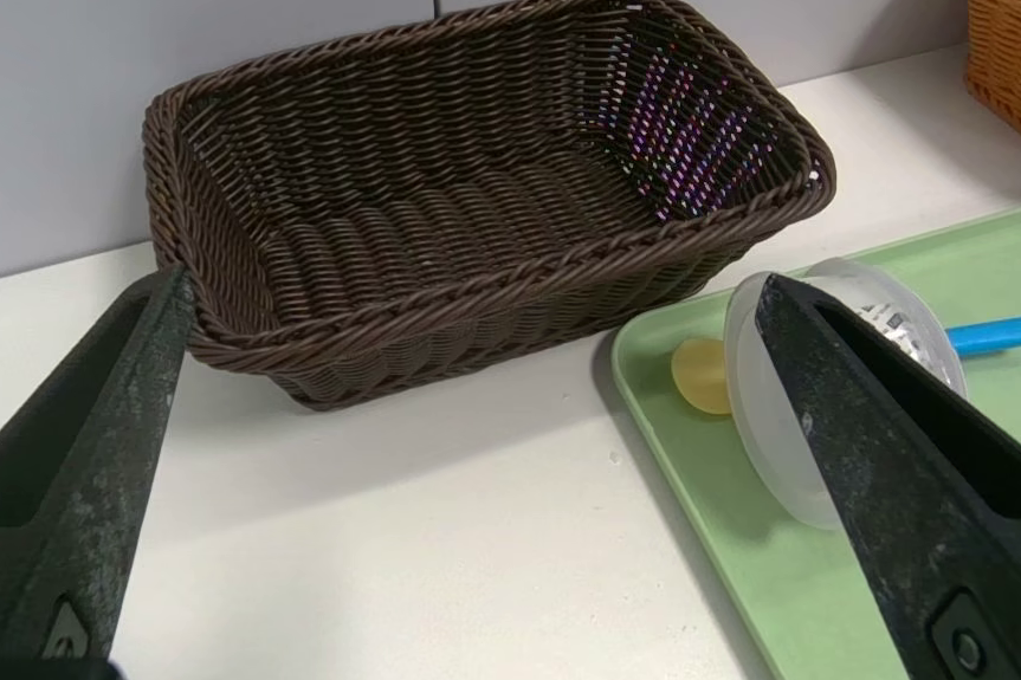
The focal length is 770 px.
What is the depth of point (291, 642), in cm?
32.1
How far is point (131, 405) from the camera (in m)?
0.094
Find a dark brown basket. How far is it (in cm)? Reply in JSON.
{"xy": [473, 180], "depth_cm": 47.9}
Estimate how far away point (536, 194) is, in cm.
46.6
